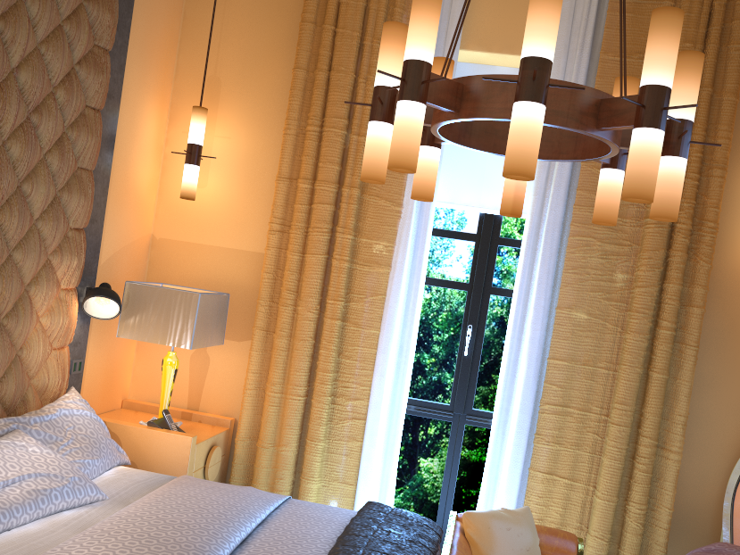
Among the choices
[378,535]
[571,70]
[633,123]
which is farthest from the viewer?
[571,70]

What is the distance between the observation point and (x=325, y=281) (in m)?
4.52

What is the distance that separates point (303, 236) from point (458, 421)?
4.80 feet

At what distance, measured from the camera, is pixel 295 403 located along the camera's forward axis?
444 cm

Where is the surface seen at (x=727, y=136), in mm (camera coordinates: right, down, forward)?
(1854, -731, 4156)

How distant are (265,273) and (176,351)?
2.63ft

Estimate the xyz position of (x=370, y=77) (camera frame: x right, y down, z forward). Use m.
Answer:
(0.00, -1.11, 4.45)

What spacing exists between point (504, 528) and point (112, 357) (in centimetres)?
245

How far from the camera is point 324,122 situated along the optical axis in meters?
4.48

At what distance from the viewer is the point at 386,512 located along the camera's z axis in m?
3.50

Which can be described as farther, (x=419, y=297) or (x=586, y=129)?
(x=419, y=297)

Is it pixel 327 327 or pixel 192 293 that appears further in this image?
pixel 327 327

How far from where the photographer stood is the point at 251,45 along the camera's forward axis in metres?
4.78

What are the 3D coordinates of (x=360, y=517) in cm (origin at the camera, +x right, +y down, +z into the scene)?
(-4, 104, 339)

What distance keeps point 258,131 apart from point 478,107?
8.46 ft

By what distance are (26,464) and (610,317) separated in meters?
2.96

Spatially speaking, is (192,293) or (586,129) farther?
(192,293)

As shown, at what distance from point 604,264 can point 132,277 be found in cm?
269

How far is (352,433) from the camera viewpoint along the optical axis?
4.47 metres

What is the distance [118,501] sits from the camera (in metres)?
3.31

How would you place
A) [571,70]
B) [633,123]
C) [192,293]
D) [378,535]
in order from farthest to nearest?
[571,70] > [192,293] > [378,535] > [633,123]

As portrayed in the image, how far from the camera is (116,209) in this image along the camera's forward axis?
436 cm

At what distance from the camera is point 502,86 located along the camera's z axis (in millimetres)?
2366
